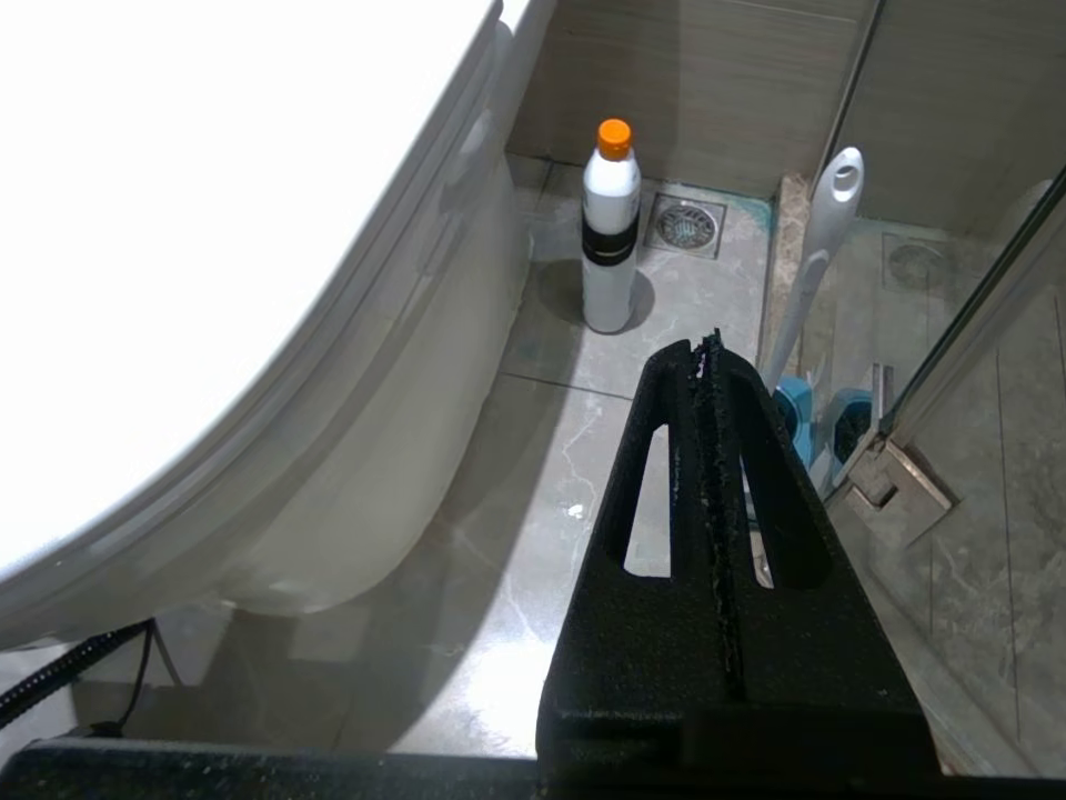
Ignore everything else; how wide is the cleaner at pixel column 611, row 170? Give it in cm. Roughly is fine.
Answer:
Approx. 6 centimetres
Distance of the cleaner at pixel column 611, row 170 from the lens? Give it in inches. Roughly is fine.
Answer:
Approx. 27 inches
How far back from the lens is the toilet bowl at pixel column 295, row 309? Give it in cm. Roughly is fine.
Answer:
Approx. 38 centimetres
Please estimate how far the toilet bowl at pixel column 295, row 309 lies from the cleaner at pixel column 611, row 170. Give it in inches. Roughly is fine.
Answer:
Approx. 15 inches
